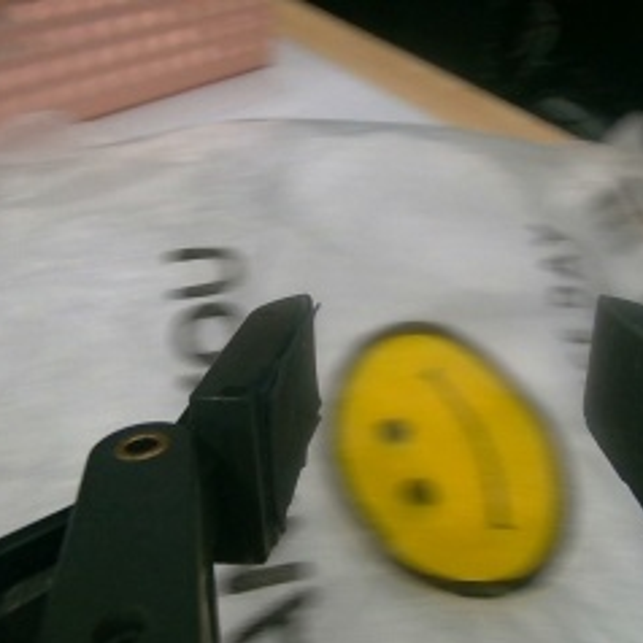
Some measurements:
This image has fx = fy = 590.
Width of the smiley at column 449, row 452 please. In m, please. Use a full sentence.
The breadth of the smiley at column 449, row 452 is about 0.111 meters.
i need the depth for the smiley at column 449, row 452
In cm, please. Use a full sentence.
The depth of the smiley at column 449, row 452 is 23.4 centimeters.
